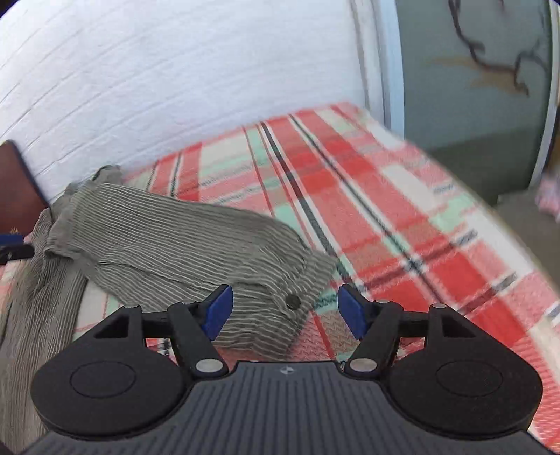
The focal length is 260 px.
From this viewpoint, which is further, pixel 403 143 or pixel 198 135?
pixel 198 135

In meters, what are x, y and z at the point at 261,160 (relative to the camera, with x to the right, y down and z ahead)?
(-0.032, -0.078, 0.308)

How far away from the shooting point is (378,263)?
0.171 meters

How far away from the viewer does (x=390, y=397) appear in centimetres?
4.1

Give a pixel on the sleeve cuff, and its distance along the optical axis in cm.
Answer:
[273, 291], 16.7 cm

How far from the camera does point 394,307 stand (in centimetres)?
8.7

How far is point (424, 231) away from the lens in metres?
0.178

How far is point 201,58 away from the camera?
0.361 metres

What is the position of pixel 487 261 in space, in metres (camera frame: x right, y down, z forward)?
(0.137, 0.024, 0.141)

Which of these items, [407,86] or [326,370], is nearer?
[326,370]

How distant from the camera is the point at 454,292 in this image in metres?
0.136

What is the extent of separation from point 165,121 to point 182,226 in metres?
0.288

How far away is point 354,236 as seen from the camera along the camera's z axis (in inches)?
7.65

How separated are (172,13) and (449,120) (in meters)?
0.611

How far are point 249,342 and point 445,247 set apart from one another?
148 millimetres

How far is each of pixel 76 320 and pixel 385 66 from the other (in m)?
0.597

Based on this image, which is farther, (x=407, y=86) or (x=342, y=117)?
(x=407, y=86)

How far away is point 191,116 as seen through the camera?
0.423 m
